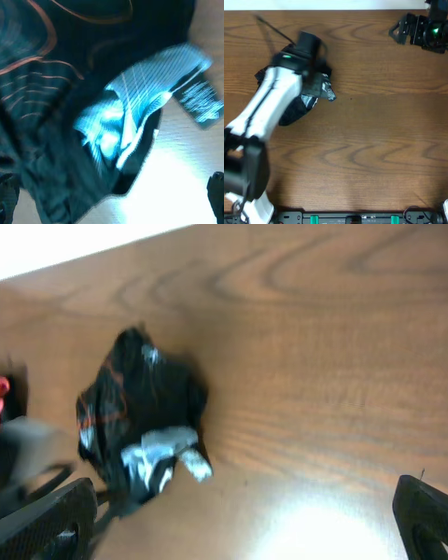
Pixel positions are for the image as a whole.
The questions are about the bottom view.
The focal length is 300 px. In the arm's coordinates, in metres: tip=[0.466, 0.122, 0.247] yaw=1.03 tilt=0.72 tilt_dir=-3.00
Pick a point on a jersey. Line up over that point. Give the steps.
Jersey: at (138, 414)
Where the gripper would land: (363, 448)
Offset right in the picture: about -0.287 m
Offset up in the picture: about 0.035 m
Picture right, in the arm's axes = (cos(yaw), sin(yaw)) = (cos(1.03), sin(1.03)) = (0.515, 0.857)
Picture up, in the arm's axes = (-sin(yaw), cos(yaw)) = (-0.857, 0.515)
Move = offset right * picture right + offset up * picture up = -0.287 * (0.515, 0.857) + 0.035 * (-0.857, 0.515) = (-0.178, -0.228) m
New position = tip + move = (0.466, 0.122) + (-0.178, -0.228) = (0.288, -0.106) m
Distance to move = sqrt((-0.178)^2 + (-0.228)^2) = 0.289 m
Already lined up (within 0.02 m)? 0.289 >= 0.02, so no
